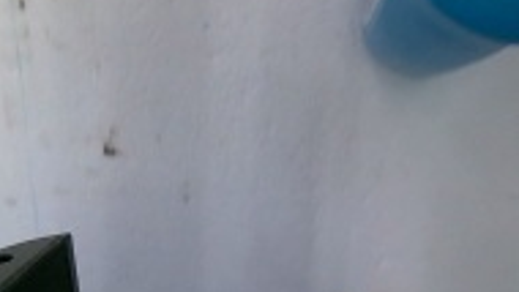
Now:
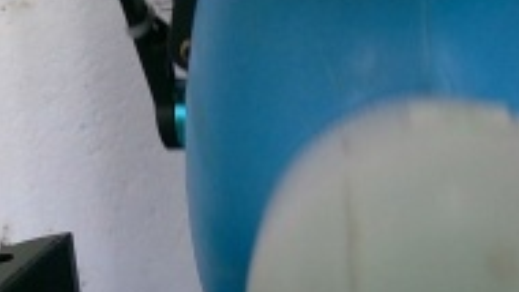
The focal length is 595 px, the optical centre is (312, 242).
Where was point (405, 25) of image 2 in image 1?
out of view
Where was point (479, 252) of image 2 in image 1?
out of view
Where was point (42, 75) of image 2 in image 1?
out of view
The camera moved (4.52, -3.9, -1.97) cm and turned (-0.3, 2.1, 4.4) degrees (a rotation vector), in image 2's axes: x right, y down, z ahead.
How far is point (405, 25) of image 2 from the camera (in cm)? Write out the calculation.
Match in image 1: out of view, so can't triangulate
Estimated depth ≈ 7.6 cm
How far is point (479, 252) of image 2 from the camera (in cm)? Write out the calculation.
Match in image 1: out of view, so can't triangulate
Estimated depth ≈ 6.1 cm
